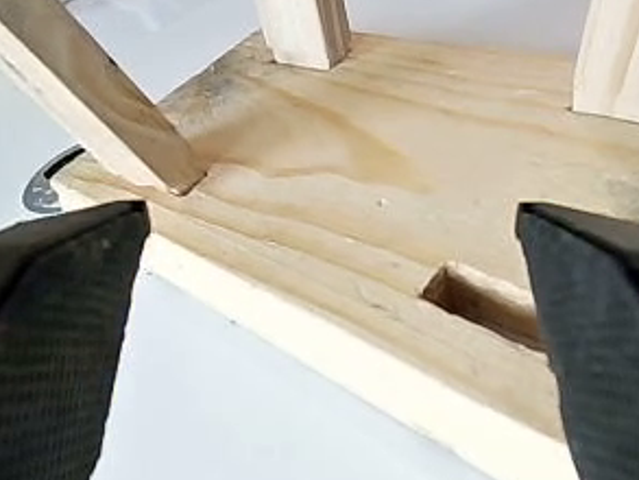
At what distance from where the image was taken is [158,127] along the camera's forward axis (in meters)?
0.207

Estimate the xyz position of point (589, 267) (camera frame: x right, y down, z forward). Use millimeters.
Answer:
(31, 3, 77)

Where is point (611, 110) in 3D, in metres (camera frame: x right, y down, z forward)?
(0.081, -0.036, 0.179)

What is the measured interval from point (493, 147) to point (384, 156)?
3.5 centimetres

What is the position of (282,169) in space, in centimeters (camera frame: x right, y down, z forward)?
(-1.2, -2.3, 21.6)

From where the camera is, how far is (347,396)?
0.587 feet

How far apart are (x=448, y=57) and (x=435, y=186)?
0.238 ft

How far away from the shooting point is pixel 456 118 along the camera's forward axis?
207mm

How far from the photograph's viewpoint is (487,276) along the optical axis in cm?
16.0

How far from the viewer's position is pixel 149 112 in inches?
7.98

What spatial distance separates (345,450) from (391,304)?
0.038m

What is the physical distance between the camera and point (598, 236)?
0.078 metres

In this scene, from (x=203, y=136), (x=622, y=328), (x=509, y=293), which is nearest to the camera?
(x=622, y=328)

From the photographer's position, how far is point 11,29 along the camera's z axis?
167 mm

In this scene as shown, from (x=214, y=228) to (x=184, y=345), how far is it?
1.52 inches

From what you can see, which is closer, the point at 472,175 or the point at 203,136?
the point at 472,175

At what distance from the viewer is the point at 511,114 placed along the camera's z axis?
0.197 m

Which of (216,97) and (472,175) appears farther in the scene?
(216,97)

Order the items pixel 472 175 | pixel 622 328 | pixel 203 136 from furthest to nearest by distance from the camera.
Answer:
pixel 203 136, pixel 472 175, pixel 622 328

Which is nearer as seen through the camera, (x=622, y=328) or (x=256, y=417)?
(x=622, y=328)

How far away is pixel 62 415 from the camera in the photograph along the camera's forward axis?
3.02 inches

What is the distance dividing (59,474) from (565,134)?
0.153m

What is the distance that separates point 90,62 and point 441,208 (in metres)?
0.108
